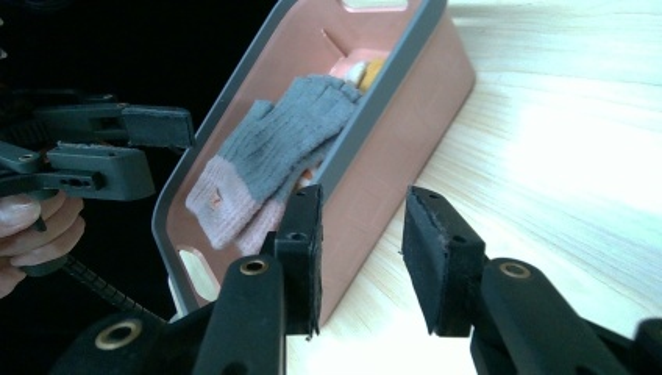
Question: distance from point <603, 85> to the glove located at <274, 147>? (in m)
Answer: ~0.214 metres

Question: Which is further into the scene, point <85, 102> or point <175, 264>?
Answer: Point <175, 264> is more distant.

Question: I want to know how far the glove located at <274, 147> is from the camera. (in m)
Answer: Estimated at 0.261 metres.

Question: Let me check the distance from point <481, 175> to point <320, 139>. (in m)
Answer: Around 0.110 metres, point to point.

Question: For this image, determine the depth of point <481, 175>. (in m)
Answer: That's 0.221 metres.

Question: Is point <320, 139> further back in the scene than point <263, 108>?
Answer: No.

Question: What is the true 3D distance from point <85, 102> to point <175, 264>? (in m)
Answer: It's about 0.133 metres.

